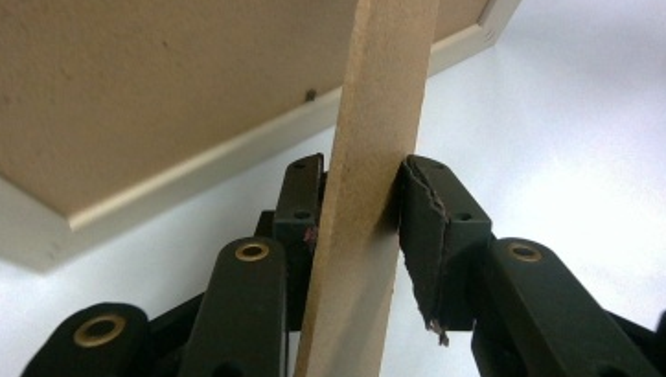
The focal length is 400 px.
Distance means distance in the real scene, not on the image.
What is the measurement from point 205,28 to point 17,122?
5.9 cm

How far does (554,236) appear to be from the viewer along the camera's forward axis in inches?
7.12

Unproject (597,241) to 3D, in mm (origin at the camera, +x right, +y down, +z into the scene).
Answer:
(119, 24, 181)

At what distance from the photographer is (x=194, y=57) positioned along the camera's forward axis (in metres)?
0.128

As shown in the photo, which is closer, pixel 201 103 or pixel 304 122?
pixel 201 103

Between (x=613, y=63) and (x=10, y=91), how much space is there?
0.916 feet

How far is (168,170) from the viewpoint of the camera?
16.4cm

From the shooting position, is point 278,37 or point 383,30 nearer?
point 383,30

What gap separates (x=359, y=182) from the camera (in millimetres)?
81

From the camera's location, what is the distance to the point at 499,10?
21.0 centimetres

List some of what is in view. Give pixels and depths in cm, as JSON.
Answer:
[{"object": "easel stand", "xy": [379, 140], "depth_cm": 8.8}]

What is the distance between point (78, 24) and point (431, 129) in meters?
0.154

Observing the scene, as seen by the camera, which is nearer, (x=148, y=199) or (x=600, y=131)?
(x=148, y=199)

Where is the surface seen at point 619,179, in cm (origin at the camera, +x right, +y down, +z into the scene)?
(13.9, -0.5, 19.5)

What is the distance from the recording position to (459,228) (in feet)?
0.246

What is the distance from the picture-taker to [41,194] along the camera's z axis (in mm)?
135

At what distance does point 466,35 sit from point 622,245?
127 millimetres

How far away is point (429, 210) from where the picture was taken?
0.084 meters
